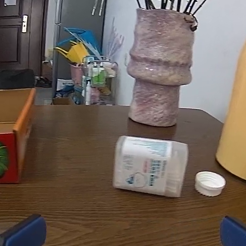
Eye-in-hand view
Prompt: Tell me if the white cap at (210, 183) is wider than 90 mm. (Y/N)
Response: N

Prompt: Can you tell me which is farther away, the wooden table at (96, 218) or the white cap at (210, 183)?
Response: The white cap

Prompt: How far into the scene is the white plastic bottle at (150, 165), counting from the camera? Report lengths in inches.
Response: Approximately 12 in

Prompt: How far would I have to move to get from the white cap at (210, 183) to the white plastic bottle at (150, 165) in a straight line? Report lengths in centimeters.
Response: Approximately 9 cm

